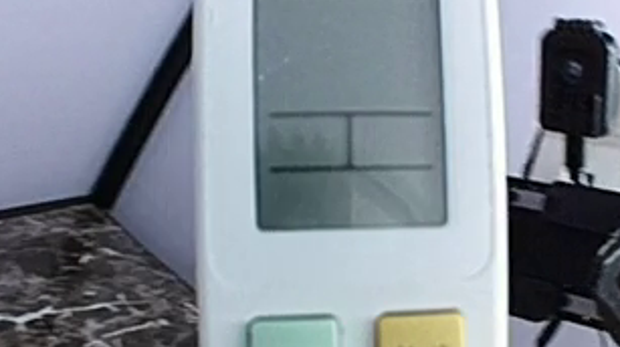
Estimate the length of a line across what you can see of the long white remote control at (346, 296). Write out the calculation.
Physical size ≈ 3.7 cm
Edge pixels: (201, 299), (505, 293)
Apparent size = √((505 − 201)² + (299 − 293)²) = 304 px
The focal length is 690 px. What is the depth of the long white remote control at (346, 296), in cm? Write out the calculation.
Distance from the camera = focal length × physical size ÷ apparent size = 690 × 3.7 ÷ 304 = 8.4 cm
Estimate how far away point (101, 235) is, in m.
0.854
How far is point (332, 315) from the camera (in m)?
0.083
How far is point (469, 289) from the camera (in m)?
0.084
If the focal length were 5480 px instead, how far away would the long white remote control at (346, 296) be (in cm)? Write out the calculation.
Distance from the camera = focal length × physical size ÷ apparent size = 5480 × 3.7 ÷ 304 = 66.7 cm
